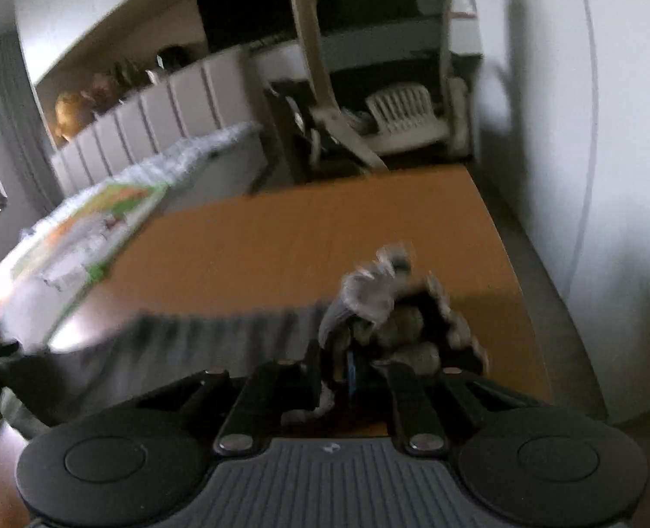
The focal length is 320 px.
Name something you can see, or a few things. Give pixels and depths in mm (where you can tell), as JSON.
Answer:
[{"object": "white wall", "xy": [588, 172], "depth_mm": 517}, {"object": "cloth", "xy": [380, 289]}, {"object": "white ribbed panel", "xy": [163, 107], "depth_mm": 1199}, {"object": "pale chair", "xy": [393, 107], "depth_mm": 791}, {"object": "table", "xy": [306, 246], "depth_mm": 323}]

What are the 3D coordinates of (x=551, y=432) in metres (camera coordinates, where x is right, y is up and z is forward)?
(0.047, -0.035, 0.048)

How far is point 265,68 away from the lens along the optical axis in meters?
1.140

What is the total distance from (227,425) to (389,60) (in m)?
0.939

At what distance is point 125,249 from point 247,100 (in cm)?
94.5

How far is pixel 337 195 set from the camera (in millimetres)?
396

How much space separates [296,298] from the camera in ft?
0.864

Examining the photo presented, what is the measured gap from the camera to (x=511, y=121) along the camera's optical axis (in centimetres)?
91.4

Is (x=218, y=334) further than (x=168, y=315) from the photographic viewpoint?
No

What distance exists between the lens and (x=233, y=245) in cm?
36.3

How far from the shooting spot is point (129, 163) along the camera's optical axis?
1369 millimetres

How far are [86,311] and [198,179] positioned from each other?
515 millimetres

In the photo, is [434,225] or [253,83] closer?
[434,225]

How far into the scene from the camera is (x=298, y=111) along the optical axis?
0.761 meters

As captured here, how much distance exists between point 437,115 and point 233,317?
856 mm

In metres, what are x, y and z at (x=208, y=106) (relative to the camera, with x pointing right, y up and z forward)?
(-0.488, 0.663, 1.184)

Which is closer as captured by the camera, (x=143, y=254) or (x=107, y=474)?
(x=107, y=474)

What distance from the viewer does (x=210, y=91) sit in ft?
3.759
